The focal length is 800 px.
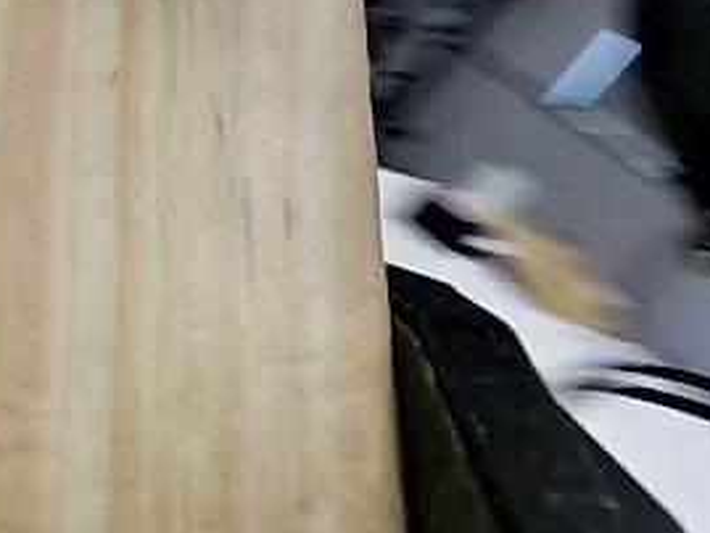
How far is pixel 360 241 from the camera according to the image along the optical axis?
76mm

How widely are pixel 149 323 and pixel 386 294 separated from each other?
0.022 metres

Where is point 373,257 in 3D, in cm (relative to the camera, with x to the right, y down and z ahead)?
(0.2, -0.1, 7.6)

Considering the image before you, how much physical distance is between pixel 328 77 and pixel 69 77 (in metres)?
0.026

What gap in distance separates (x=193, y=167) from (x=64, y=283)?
0.054ft

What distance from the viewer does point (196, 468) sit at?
2.69 inches

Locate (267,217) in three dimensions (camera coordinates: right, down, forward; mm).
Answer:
(-8, -5, 75)

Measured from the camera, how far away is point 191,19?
78 mm

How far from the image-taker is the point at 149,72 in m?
0.076

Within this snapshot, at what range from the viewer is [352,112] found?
0.080 metres

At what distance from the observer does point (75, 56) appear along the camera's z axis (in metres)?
0.075

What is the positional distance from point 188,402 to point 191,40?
0.035 metres

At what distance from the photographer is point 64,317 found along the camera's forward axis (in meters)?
0.069

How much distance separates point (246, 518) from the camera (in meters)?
0.068

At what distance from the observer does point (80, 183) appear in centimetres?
7.2

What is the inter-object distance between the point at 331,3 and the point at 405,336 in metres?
0.034

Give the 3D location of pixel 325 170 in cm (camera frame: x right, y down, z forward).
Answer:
(-0.3, -0.9, 7.7)

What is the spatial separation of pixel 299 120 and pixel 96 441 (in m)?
0.036
